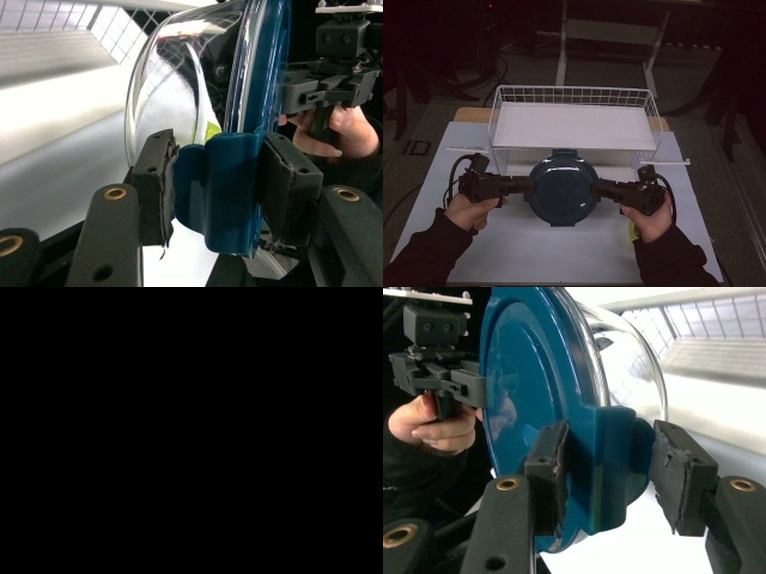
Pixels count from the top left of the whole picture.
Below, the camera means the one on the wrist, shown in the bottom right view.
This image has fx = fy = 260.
How much farther off is point x=386, y=467 than point x=426, y=378? In centimetres, please. No need to be exact. How much farther point x=386, y=467 is than point x=426, y=378 from the camera: 11 cm.
How much farther off is point x=752, y=329 than point x=751, y=382? In centimetres, please. No need to be exact. How much farther point x=752, y=329 is than point x=751, y=382 from the camera: 5 cm.
How much farther off is point x=467, y=410 than point x=676, y=501? In centimetres, please. No need to be exact. How much farther point x=467, y=410 is than point x=676, y=501 from the camera: 21 cm.
Camera distance of point x=668, y=457? In centimetres, please. No need to be exact. The photo places point x=668, y=457 at a depth of 8 cm.
Distance between point x=386, y=467 and point x=426, y=378 please
In centimetres, please. No need to be exact. In the real scene, point x=386, y=467 and point x=426, y=378 are separated by 17 cm, point to point.
I'd like to know the distance between point x=676, y=501 and point x=751, y=382. In centimetres, please. No need to be exact. The actual distance between point x=676, y=501 and point x=751, y=382 is close to 29 cm.
What is the distance between point x=668, y=457 and point x=467, y=410, measured point to point? In centimetres, please. No need to be exact. The estimated distance from point x=467, y=410 to point x=668, y=457 is 25 cm.
